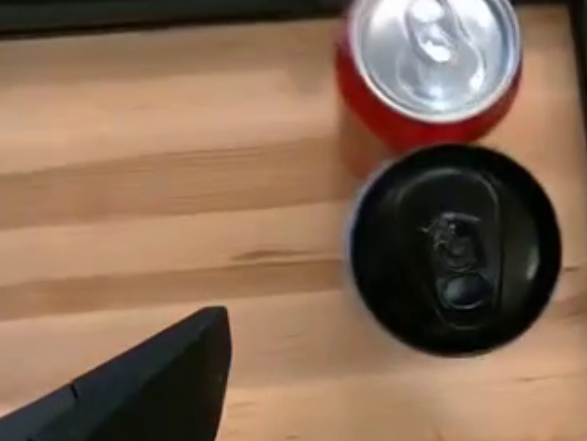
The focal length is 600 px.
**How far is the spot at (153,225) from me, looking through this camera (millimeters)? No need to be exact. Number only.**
312

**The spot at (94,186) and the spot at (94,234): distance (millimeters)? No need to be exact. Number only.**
24

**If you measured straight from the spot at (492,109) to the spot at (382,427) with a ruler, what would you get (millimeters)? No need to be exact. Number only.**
175

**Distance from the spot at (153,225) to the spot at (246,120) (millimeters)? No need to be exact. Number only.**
71

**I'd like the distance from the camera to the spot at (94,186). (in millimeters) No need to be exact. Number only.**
316

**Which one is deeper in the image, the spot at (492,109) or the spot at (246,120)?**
spot at (246,120)

